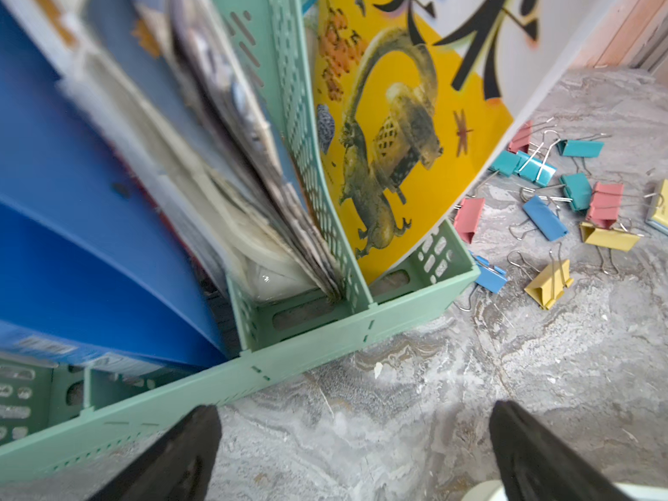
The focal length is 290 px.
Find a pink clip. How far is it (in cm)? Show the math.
Location: (606, 197)
Edges: (599, 227), (609, 184)
Apparent size = sqrt((609 - 599)**2 + (227 - 184)**2) = 44 px
Actual size ~ 5.1 cm
Depth = focal length * actual size / apparent size = 290 * 5.1 / 44 = 33.6 cm
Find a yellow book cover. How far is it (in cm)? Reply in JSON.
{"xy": [437, 63], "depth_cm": 15.9}
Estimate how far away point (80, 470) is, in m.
0.20
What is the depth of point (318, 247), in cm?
17.5
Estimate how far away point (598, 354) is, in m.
0.27
